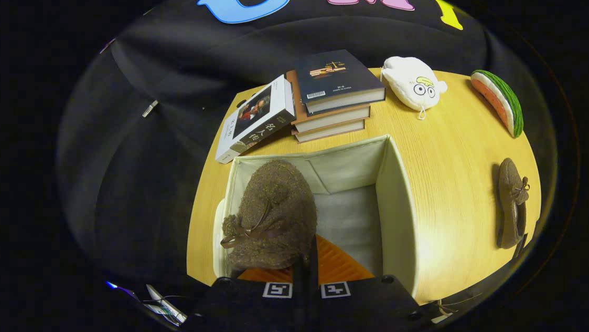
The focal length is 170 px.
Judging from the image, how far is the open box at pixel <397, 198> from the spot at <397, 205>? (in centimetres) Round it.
1cm
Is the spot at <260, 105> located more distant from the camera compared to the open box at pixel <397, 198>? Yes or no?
yes
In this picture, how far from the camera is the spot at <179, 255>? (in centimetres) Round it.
64cm
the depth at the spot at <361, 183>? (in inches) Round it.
11in
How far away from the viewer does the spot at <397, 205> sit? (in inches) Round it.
6in
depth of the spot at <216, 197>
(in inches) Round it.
18in
